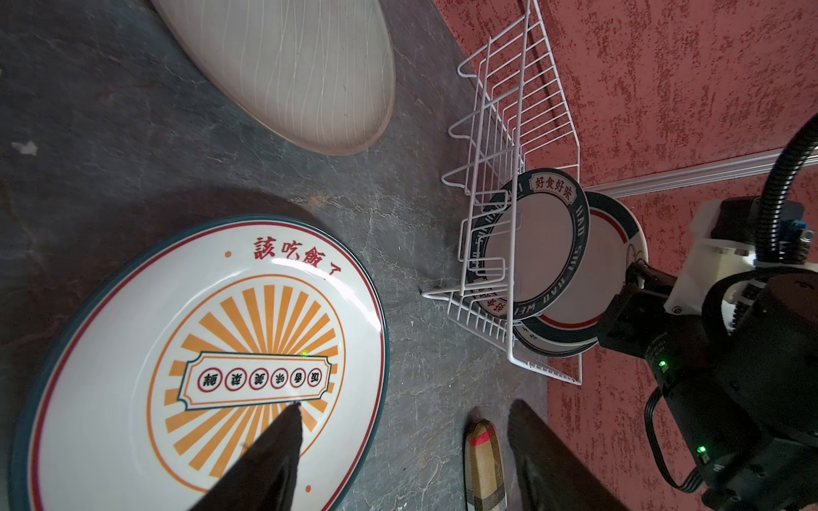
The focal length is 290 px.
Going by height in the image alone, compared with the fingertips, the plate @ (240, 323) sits higher.
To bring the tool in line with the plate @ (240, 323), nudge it left.
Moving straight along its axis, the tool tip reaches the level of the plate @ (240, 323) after 78 millimeters.
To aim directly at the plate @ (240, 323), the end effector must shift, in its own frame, down.
